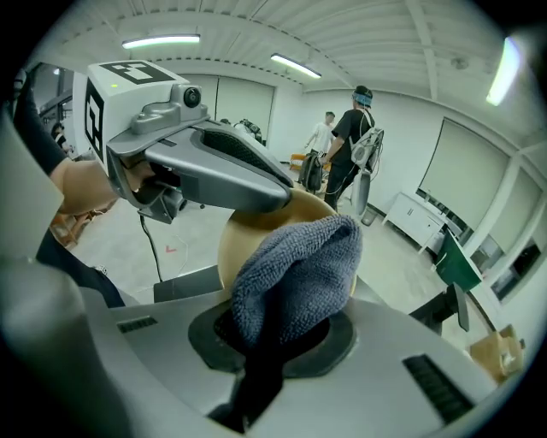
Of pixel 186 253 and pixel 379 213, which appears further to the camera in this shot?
pixel 379 213

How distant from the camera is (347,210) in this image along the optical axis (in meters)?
2.40

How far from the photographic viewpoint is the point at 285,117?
3.66m

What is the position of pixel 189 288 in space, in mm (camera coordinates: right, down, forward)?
(-182, 151, 226)

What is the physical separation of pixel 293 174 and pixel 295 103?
2.50 m

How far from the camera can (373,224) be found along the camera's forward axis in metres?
2.11

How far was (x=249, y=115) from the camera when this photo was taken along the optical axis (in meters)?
3.33

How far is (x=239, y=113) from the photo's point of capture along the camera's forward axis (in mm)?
3177

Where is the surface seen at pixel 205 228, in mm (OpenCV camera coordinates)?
(-865, 134, 1504)

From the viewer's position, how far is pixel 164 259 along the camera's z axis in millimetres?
1074

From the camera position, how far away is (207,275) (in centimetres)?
26.0

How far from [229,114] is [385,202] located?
15.527 ft

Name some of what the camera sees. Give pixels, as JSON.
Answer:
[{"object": "bowl", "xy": [232, 247]}, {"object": "bunched cloth", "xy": [296, 273]}]

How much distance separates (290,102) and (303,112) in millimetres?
573

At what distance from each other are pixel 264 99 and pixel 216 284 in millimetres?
4850

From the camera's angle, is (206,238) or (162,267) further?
(206,238)

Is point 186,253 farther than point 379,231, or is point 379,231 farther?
point 379,231

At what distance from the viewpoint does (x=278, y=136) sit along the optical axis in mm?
3995
